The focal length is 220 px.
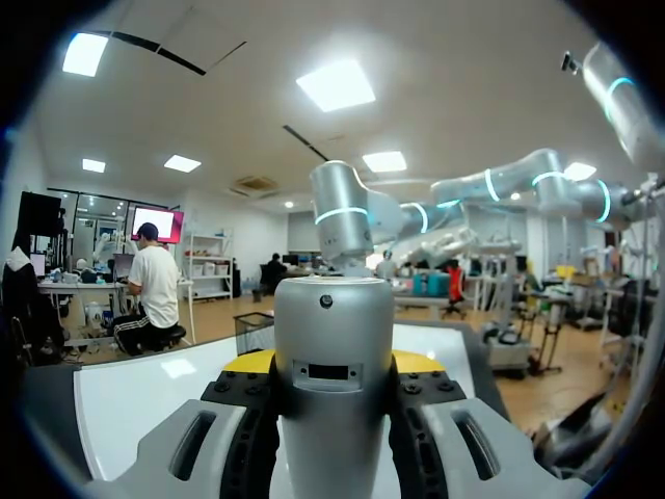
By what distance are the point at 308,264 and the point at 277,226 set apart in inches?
60.24

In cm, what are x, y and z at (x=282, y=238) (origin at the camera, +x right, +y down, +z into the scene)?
(-168.6, -56.6, 650.3)

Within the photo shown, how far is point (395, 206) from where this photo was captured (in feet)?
1.440

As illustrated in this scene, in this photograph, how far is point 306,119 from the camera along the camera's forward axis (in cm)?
220.2

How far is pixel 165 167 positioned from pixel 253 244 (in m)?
3.161

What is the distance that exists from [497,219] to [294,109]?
178.57 inches

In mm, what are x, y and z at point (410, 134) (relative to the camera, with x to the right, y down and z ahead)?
(948, -1595, 2431)

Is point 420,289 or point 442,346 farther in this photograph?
point 420,289

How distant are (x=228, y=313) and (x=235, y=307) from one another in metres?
0.546

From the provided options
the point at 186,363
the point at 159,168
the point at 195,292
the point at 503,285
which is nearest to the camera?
the point at 186,363

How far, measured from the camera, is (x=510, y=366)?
131.8 cm

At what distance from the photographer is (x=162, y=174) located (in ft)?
10.101

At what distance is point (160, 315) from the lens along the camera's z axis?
1159 millimetres

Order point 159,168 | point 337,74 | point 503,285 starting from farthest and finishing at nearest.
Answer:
1. point 159,168
2. point 503,285
3. point 337,74

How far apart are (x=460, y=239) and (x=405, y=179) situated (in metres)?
2.804

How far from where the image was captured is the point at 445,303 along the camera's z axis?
1483mm

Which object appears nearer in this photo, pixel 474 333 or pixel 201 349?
pixel 201 349

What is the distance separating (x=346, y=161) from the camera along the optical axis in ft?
11.056

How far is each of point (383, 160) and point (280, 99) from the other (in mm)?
1959

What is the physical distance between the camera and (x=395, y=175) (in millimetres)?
3802

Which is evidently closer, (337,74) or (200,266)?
(337,74)

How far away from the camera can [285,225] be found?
6.508 metres

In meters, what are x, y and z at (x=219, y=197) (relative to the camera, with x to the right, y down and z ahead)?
(-2.922, -1.493, 4.749)
